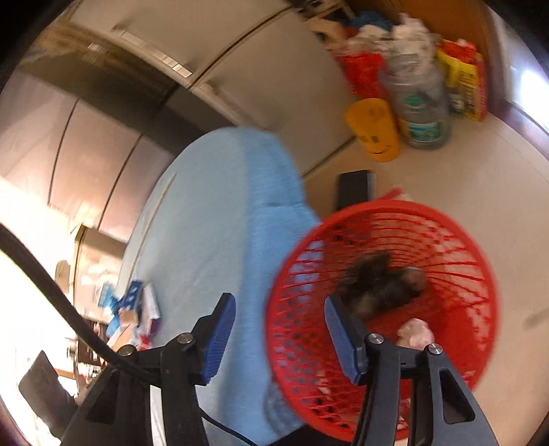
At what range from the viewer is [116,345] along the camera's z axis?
0.919 ft

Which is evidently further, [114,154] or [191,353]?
[114,154]

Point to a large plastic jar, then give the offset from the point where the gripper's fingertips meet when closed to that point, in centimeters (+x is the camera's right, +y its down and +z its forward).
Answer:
(422, 106), offset (49.9, -50.4, 36.0)

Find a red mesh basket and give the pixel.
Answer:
[456,261]

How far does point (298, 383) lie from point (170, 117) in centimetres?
131.3

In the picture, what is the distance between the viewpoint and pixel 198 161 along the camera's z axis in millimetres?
450

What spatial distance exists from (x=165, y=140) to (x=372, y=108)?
877 millimetres

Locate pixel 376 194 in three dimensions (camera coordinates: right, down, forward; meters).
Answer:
(0.171, -0.083, 0.334)

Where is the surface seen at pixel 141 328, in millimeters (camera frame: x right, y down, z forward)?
(-254, 162, 306)

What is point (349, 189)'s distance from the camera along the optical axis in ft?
1.189

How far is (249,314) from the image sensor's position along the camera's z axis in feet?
0.648

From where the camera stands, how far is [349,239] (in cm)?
25.7

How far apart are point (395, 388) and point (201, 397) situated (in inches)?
9.44

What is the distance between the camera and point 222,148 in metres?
0.380

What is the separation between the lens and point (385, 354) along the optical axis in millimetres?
61

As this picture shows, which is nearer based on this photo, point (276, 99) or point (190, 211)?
point (190, 211)

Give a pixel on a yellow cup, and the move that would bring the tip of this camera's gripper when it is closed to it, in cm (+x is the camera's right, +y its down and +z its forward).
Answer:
(374,130), offset (36.3, -45.6, 53.0)

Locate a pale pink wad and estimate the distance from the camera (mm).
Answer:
(415, 333), 205 mm

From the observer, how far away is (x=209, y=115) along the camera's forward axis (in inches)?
46.22

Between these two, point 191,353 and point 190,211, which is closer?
point 191,353

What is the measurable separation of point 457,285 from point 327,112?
87.8 centimetres
